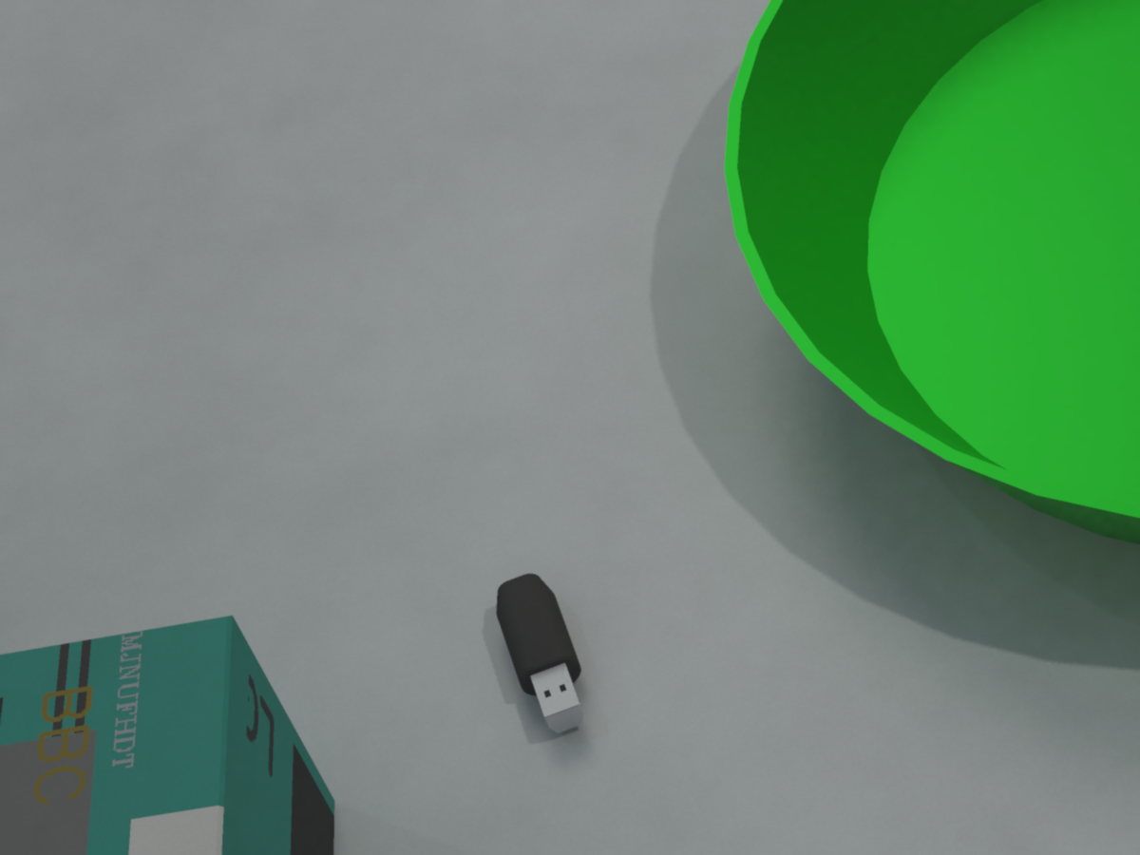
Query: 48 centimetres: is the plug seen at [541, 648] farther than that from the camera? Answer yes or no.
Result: Yes.
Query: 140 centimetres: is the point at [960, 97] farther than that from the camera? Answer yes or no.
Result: No.
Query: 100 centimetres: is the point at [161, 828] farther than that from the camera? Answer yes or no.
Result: No.
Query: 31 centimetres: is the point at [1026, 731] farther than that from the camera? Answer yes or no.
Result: Yes.
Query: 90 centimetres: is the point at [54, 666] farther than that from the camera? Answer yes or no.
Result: No.
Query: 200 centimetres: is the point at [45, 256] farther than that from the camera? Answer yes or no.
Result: No.
